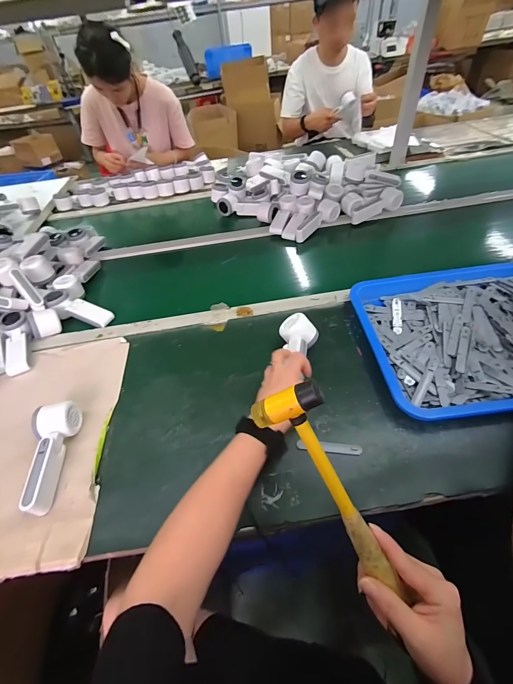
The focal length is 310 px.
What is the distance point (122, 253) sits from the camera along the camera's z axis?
0.955 m

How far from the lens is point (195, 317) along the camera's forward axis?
0.705 m

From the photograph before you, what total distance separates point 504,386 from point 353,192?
0.710 m

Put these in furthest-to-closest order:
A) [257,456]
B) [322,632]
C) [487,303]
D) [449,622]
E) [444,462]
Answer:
[322,632], [487,303], [444,462], [257,456], [449,622]

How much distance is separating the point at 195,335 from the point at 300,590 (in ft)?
2.771

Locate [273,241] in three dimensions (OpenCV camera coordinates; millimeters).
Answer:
(53, -306, 951)

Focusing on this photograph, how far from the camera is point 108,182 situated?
4.281ft

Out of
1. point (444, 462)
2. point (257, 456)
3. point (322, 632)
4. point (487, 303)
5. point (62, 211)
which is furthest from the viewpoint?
point (62, 211)

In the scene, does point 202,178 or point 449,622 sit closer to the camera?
point 449,622

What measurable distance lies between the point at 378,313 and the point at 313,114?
132.0 centimetres

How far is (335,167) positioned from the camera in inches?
40.33

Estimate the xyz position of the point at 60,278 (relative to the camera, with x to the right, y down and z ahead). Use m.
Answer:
(-0.491, -0.158, 0.779)

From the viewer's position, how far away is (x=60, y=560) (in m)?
0.415

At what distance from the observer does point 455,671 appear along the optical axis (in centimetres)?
25.6

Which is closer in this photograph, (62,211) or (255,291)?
(255,291)

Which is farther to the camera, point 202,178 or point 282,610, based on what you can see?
point 202,178

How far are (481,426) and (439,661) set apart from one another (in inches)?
12.26

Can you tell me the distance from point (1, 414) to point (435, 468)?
0.740 meters

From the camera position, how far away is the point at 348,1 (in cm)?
130.0

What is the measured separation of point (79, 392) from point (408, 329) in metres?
0.625

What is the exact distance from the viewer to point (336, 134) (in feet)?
5.455

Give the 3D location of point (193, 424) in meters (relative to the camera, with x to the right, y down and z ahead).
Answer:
(-0.108, 0.142, 0.535)

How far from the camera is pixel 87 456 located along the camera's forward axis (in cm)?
49.3
